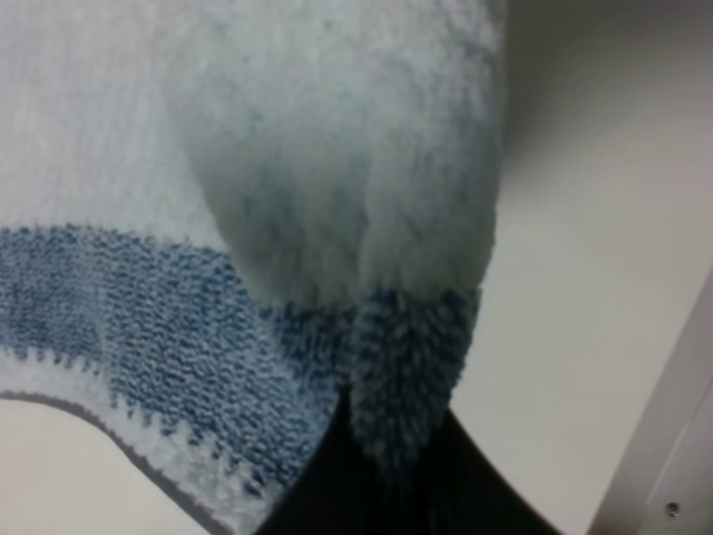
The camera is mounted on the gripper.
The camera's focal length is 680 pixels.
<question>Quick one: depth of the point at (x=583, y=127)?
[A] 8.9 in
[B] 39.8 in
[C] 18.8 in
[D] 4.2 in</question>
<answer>[A] 8.9 in</answer>
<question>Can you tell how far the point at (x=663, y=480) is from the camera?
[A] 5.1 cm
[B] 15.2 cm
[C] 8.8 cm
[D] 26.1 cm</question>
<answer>[D] 26.1 cm</answer>
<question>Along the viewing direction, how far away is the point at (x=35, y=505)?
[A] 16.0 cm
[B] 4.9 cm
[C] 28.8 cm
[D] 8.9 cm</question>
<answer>[C] 28.8 cm</answer>
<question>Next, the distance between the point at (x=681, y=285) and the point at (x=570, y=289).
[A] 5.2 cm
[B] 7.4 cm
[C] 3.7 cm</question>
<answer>[C] 3.7 cm</answer>
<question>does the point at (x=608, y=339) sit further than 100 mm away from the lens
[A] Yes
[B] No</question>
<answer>[A] Yes</answer>
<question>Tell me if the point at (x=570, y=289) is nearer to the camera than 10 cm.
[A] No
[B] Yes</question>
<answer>[A] No</answer>
